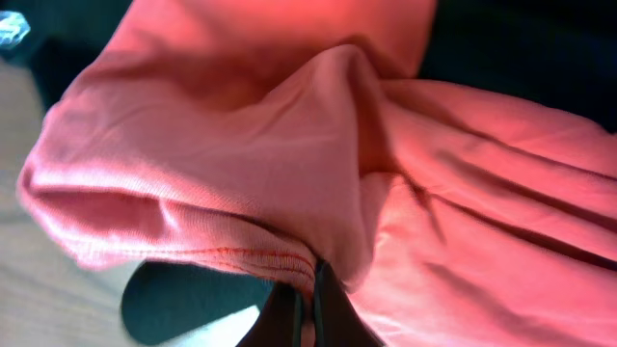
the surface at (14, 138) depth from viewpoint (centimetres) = 21.9
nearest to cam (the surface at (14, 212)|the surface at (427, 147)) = surface at (427, 147)
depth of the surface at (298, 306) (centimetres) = 7.0
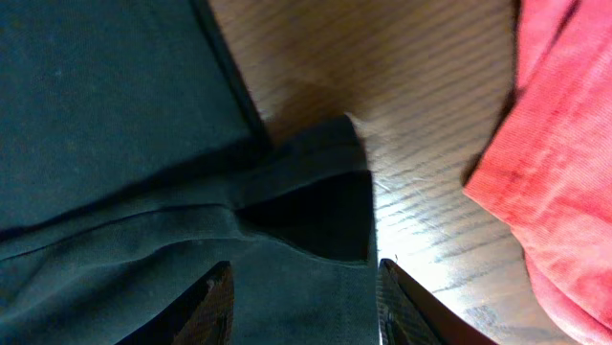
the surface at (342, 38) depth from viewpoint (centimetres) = 11.0
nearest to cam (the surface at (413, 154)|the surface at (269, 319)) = surface at (413, 154)
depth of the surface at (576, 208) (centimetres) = 11.8
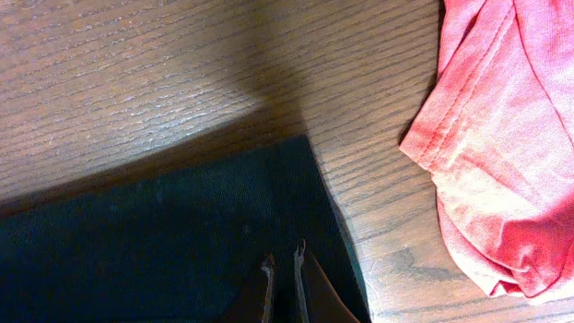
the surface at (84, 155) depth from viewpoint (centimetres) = 15.0
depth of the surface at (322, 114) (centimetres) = 15.5
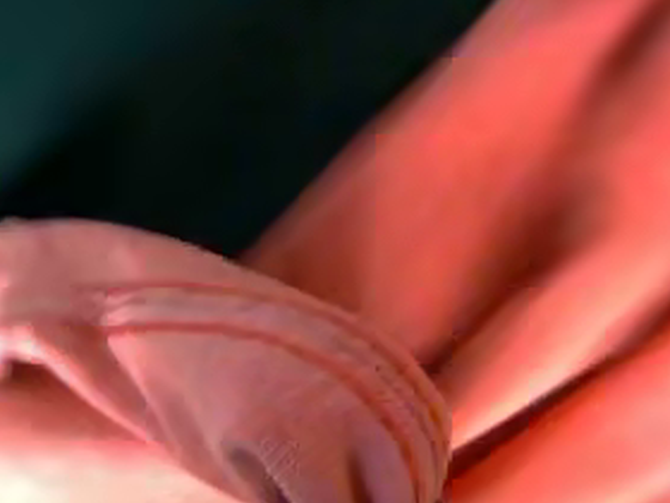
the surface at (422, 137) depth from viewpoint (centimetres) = 18.0
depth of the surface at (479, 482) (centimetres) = 18.8
